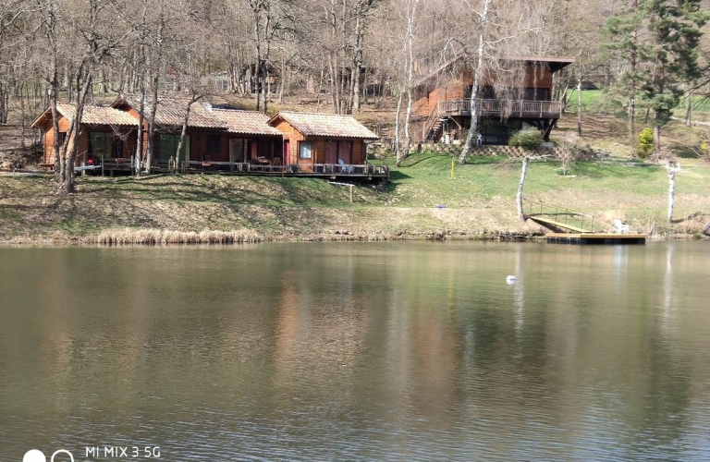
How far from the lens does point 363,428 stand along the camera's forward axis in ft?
52.2

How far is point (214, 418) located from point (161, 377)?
10.3 ft

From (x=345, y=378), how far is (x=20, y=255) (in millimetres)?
23656

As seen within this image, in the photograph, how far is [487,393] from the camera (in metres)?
18.1

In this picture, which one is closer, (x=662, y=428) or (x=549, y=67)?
(x=662, y=428)

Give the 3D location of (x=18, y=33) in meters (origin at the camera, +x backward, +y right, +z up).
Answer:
(-59.81, -24.36, 14.27)

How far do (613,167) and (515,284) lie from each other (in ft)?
115

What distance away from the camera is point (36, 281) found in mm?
31016

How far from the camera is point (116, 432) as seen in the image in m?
15.3

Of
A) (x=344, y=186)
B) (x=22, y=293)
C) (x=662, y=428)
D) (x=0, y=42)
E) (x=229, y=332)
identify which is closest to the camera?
(x=662, y=428)

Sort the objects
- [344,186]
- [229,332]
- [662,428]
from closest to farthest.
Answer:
[662,428]
[229,332]
[344,186]

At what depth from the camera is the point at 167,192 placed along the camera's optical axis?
4984cm

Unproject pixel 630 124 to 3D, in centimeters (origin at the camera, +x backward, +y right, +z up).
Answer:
(-7475, 2494, 965)

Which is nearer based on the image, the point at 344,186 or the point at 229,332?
the point at 229,332

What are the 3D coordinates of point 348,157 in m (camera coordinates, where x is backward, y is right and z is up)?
(-61.84, -0.52, 5.49)

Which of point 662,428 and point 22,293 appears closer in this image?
point 662,428

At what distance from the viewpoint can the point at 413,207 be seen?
178ft

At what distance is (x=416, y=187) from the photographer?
58.2 meters

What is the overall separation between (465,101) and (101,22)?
3018 centimetres

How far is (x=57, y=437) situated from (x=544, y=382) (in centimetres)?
1056

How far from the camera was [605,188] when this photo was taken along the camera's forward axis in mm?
59438

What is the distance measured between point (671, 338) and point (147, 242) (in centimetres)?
2849

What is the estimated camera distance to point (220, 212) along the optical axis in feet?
159
